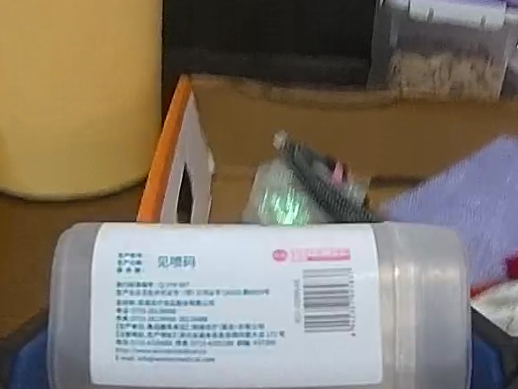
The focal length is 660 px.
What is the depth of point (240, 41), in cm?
53.5
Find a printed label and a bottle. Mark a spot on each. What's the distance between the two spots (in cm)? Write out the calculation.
Printed label: at (242, 305), depth ≈ 11.3 cm
Bottle: at (340, 324), depth ≈ 11.2 cm
Offset in the image plane ≈ 1.7 cm
Depth offset = 11.3 − 11.2 = 0.1 cm
Distance = √(offset in the image plane² + depth offset²) = √(1.7² + 0.1²) = 1.7 cm
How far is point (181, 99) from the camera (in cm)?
39.7
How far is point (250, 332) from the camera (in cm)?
11.2
